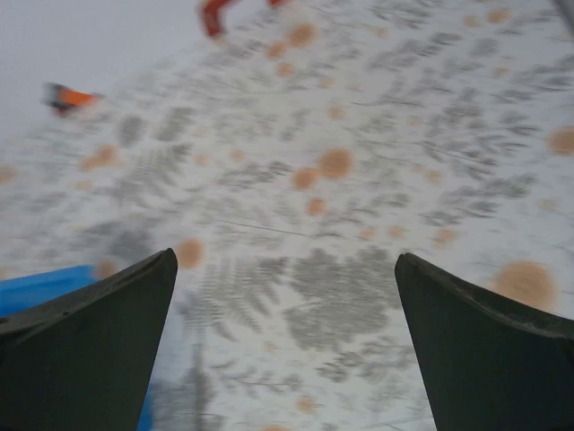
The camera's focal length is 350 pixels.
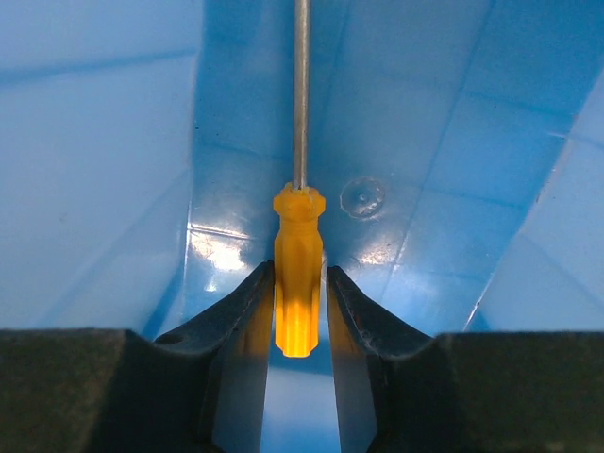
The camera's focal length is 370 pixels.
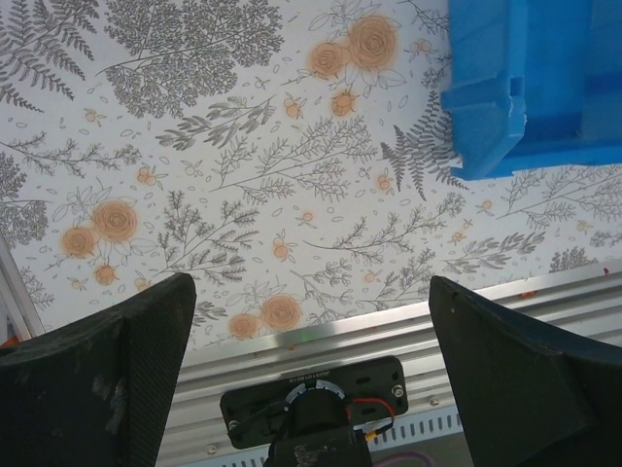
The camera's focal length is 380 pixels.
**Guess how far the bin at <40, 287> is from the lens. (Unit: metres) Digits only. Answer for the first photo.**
0.392

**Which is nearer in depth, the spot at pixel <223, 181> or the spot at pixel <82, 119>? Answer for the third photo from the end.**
spot at pixel <223, 181>

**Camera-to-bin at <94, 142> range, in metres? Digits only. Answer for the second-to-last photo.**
0.131

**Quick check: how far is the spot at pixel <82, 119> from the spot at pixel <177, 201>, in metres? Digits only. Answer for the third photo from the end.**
0.291

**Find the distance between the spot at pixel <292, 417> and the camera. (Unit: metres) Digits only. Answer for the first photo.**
0.351

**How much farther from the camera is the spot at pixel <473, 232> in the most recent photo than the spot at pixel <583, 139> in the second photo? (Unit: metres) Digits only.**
0.261

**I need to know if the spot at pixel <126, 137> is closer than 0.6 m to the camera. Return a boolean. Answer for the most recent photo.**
True

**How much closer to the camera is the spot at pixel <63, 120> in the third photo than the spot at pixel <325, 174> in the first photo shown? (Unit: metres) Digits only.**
0.080

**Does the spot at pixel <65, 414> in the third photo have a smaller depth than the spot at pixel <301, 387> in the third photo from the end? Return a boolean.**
True

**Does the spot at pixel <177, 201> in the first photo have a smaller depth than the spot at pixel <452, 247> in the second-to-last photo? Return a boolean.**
False

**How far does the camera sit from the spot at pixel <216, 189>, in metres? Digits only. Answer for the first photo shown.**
0.463

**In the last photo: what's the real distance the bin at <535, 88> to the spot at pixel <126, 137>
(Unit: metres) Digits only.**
0.373

